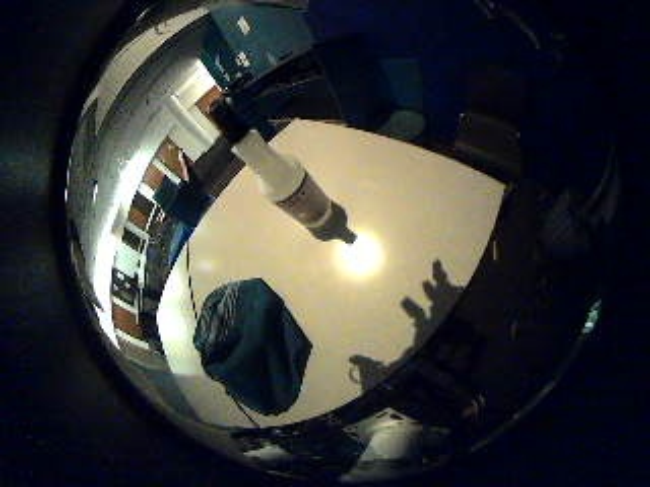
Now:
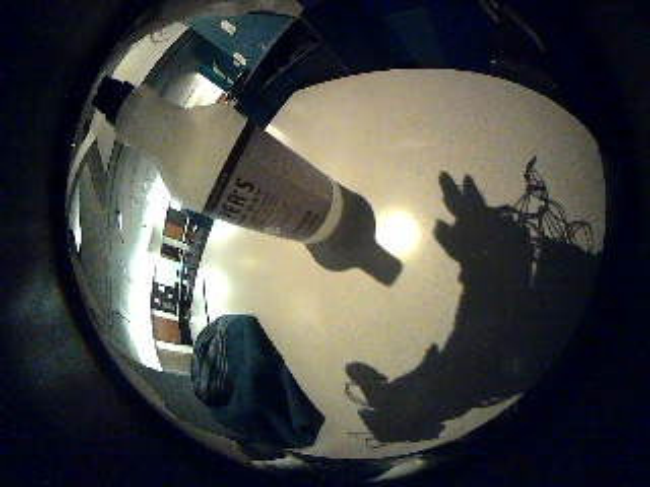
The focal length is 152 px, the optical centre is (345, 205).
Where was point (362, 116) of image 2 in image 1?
[346, 163]
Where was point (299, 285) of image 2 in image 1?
[301, 251]
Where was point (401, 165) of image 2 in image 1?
[361, 195]
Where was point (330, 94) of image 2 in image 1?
[327, 137]
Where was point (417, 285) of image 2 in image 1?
[361, 245]
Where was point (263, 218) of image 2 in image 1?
[301, 209]
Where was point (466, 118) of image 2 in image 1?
[397, 176]
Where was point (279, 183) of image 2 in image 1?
[312, 196]
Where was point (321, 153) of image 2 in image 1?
[319, 180]
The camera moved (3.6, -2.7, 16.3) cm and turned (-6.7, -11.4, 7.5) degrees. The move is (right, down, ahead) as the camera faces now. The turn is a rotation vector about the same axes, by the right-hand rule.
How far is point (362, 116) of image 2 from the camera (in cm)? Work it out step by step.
Same point in image 1: (346, 163)
Lens distortion: too large to triangulate
Depth: about 20.6 cm
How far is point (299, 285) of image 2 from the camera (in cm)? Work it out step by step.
Same point in image 1: (301, 251)
Lens distortion: too large to triangulate
Depth: about 16.0 cm
